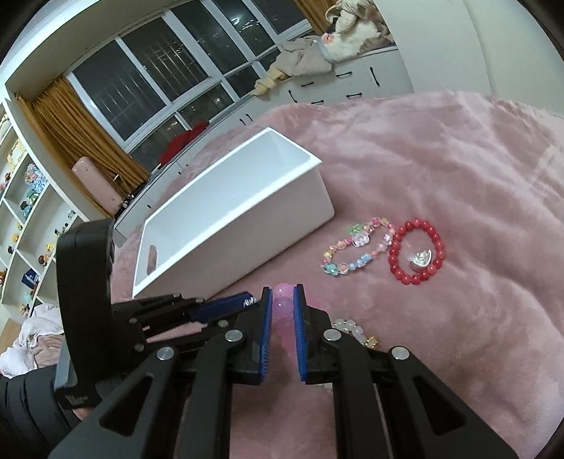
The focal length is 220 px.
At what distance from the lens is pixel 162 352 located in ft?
0.195

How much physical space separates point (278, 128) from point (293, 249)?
1.466 feet

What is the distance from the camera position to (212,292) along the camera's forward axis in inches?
11.74

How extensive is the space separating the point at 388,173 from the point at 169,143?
218.0 cm

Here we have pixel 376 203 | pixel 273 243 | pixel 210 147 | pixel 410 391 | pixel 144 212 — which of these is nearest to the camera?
pixel 410 391

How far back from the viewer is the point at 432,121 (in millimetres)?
266

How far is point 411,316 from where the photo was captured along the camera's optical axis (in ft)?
0.508

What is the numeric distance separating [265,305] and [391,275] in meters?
0.147

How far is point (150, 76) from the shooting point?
1.612m

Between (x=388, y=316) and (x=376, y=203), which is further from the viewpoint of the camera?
(x=376, y=203)

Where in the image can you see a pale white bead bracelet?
[347,326]

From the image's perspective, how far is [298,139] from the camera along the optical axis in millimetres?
465

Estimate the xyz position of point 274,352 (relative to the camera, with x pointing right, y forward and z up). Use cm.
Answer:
(-0.8, 20.1, -12.5)

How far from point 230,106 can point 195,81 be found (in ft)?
1.749

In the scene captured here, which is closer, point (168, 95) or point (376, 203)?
point (376, 203)

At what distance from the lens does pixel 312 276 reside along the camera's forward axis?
0.242 meters

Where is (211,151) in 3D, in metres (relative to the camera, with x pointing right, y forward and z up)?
(-0.319, 0.929, 0.354)

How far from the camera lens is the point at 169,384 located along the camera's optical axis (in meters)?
0.048
